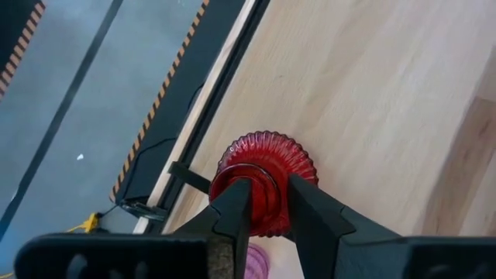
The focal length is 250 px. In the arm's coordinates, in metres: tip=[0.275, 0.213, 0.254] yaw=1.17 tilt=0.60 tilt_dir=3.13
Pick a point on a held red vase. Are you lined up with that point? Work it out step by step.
Held red vase: pixel (266, 167)
Where the gripper would land if lowered straight down: (272, 185)
Offset right in the picture ≈ -0.002 m
Offset up in the picture ≈ 0.008 m
Picture right, in the arm's axes = (cos(yaw), sin(yaw)) = (cos(1.17), sin(1.17)) = (0.390, 0.921)
Picture up, in the arm's axes = (-sin(yaw), cos(yaw)) = (-0.921, 0.390)
Move = offset right × picture right + offset up × picture up = -0.002 × (0.390, 0.921) + 0.008 × (-0.921, 0.390) = (-0.008, 0.001) m
Goal = tip + move = (0.275, 0.213) + (-0.008, 0.001) = (0.267, 0.214) m
Length of the move = √((-0.008)² + 0.001²) = 0.008 m
Lined up (within 0.02 m)? 0.008 < 0.02, so yes
